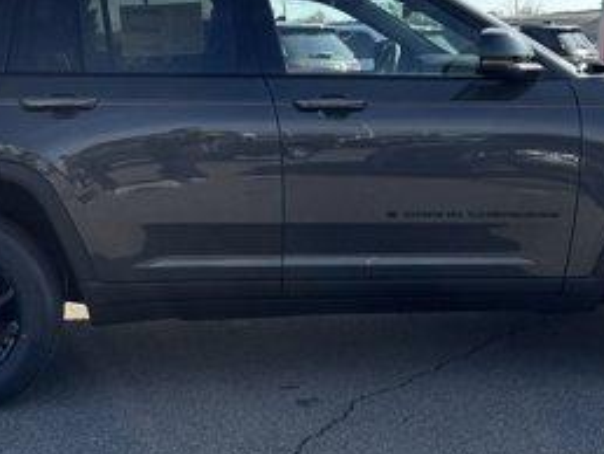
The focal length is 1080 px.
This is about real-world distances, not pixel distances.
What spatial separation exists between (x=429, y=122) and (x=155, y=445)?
5.49ft

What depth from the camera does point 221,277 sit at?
4455mm

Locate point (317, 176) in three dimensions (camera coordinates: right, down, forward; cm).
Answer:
(6, -21, 438)

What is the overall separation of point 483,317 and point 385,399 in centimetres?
142

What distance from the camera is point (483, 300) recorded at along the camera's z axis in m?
4.62

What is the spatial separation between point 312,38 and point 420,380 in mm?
1593

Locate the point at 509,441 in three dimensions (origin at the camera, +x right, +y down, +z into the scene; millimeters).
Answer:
(782, 808, 4165)

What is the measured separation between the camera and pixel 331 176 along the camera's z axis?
14.4 feet

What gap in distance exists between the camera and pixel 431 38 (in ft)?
14.7

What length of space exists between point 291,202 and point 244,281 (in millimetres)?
386

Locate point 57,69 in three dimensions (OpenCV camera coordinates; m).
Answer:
(-0.99, -0.64, 4.34)

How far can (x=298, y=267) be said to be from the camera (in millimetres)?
4458

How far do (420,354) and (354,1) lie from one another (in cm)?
176

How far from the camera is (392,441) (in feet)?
13.7

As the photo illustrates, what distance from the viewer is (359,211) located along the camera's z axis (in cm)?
443

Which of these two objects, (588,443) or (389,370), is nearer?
(588,443)

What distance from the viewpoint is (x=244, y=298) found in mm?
4505

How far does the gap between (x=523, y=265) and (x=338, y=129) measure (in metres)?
0.97

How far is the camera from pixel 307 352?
5318 millimetres
